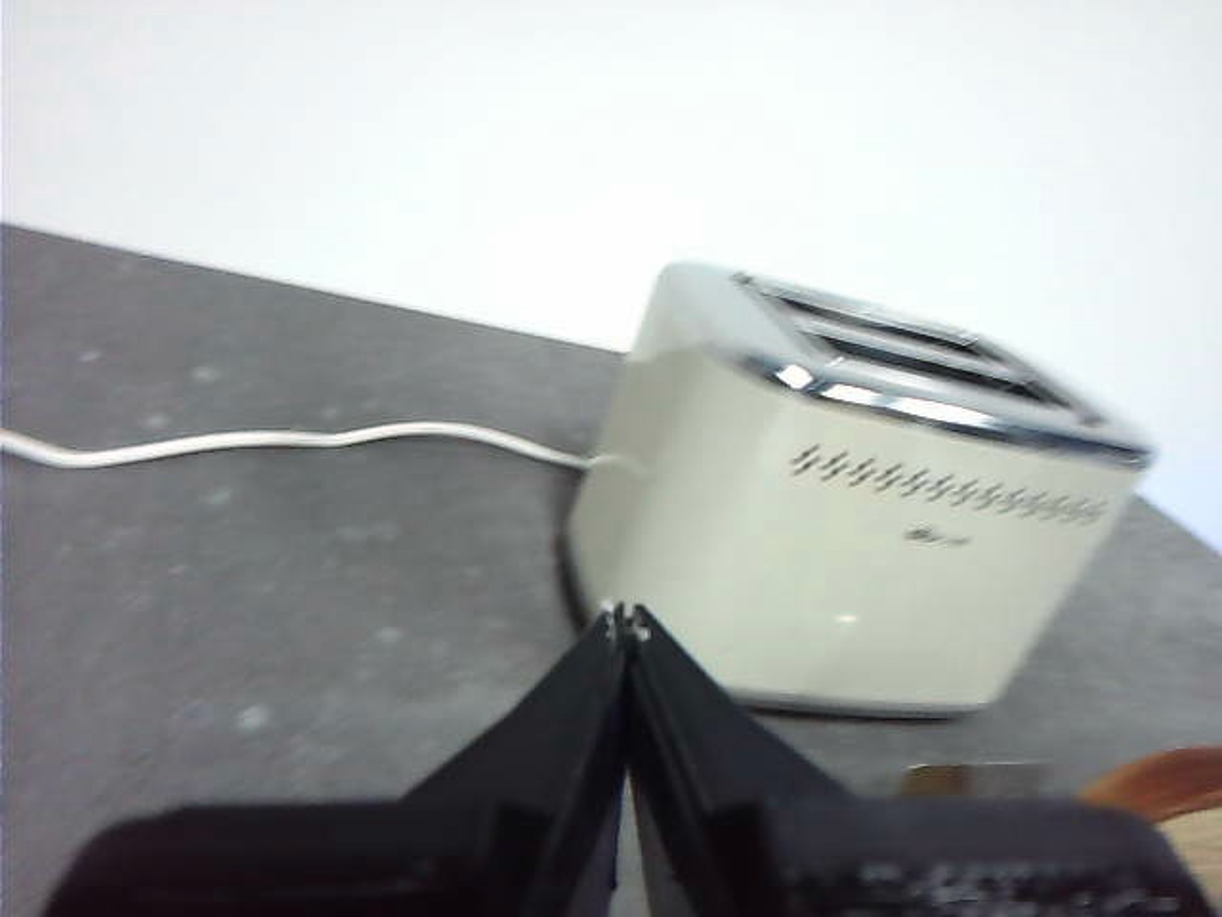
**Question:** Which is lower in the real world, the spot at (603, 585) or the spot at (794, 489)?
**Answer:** spot at (603, 585)

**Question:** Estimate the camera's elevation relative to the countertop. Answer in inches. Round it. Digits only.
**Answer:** 11

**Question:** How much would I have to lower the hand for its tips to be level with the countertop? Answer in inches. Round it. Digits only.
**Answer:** 8

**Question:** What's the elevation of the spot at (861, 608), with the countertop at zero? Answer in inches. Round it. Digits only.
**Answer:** 3

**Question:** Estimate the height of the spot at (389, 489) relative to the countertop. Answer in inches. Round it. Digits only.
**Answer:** 0

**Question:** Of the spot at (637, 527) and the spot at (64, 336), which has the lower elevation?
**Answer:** spot at (64, 336)

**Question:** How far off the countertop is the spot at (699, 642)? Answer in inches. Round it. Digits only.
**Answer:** 2

